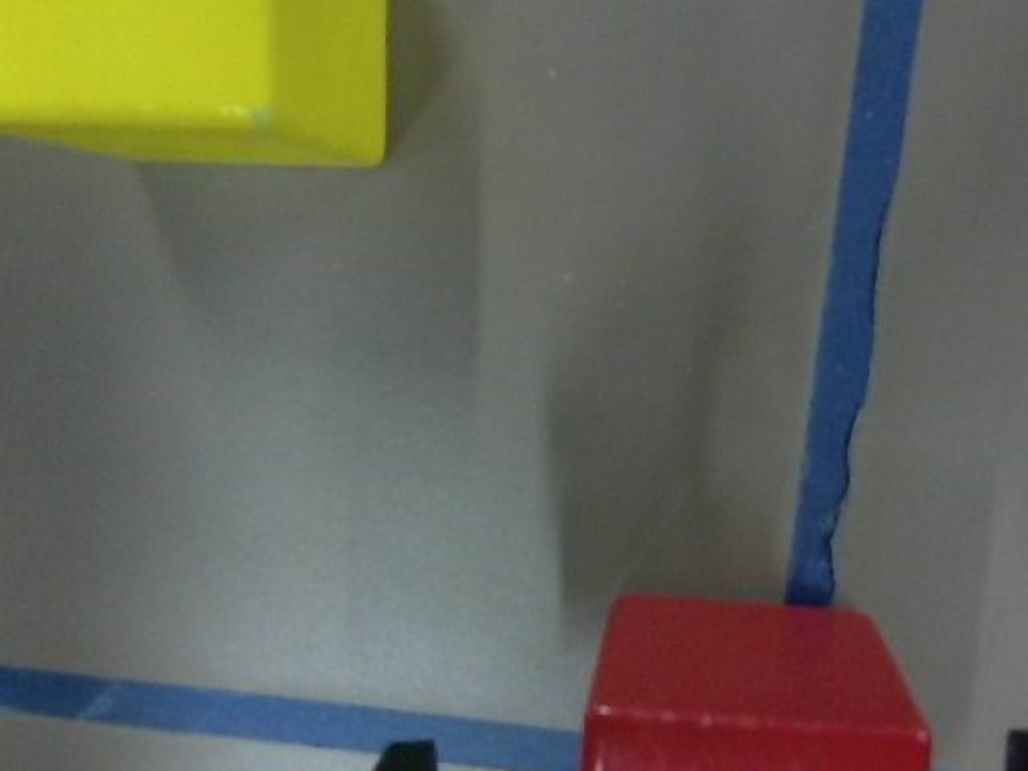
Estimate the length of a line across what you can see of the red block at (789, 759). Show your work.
Actual size: about 4.9 cm
Edges: (584, 747), (930, 768)
Size in pixels = sqrt((930 - 584)^2 + (768 - 747)^2) = 347 px
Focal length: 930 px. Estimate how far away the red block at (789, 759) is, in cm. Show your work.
Distance from the camera = focal length * actual size / size in pixels = 930 * 4.9 / 347 = 13.1 cm
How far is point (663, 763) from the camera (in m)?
0.132
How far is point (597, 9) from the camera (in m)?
0.161
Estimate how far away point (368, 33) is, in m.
0.153
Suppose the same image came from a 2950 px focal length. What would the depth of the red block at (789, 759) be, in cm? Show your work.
Distance from the camera = focal length * actual size / size in pixels = 2950 * 4.9 / 347 = 41.7 cm
